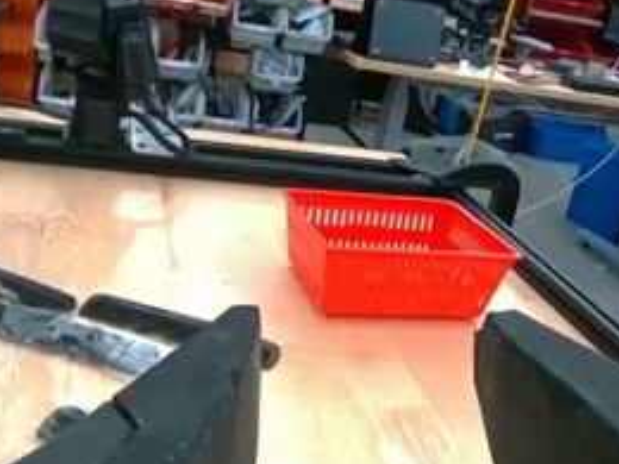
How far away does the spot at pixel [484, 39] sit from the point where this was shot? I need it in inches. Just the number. 118.4
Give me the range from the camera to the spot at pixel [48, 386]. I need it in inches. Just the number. 15.8
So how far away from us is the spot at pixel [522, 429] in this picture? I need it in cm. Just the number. 9.1
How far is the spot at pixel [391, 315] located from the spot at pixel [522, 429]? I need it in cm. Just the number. 46.6
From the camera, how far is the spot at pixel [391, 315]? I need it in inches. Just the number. 21.8
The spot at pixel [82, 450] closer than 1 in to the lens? no
